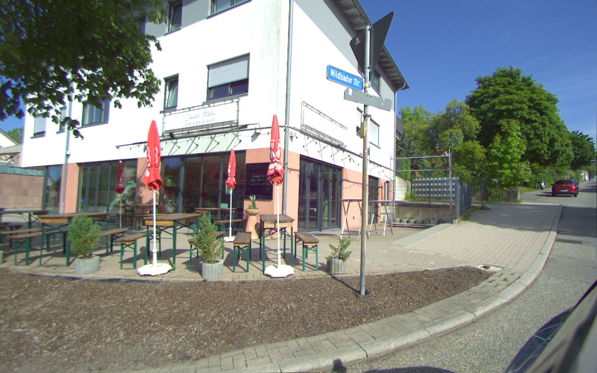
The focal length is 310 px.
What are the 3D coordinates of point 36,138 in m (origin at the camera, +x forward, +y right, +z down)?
(17.36, -14.54, -2.41)

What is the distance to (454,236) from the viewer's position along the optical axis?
26.2 feet

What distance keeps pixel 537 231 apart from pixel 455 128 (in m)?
17.2

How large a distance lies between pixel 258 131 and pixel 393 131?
42.9ft

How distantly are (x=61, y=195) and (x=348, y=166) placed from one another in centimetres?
1402

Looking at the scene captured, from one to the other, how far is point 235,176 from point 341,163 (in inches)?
226

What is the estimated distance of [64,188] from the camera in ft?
49.2

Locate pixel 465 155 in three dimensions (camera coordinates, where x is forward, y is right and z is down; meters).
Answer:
(24.68, 13.65, -2.08)

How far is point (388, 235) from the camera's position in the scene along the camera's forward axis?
975 cm

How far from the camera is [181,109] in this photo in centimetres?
1072

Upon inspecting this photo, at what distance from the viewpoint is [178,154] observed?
35.7ft

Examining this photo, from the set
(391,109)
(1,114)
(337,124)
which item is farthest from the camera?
(337,124)

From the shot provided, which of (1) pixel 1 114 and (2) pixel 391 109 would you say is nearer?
(2) pixel 391 109

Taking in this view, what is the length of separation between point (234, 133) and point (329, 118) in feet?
12.5

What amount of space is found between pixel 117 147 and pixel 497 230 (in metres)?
14.0

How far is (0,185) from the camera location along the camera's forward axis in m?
25.4

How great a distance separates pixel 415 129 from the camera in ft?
88.9

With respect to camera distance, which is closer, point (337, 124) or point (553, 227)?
point (553, 227)

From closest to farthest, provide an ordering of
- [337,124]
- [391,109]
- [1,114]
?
[391,109]
[1,114]
[337,124]

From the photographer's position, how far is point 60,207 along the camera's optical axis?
15202 millimetres

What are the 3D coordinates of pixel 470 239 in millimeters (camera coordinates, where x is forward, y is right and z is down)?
(7528, 4293, 1330)

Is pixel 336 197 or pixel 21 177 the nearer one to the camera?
pixel 336 197

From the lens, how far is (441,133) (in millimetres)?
25221
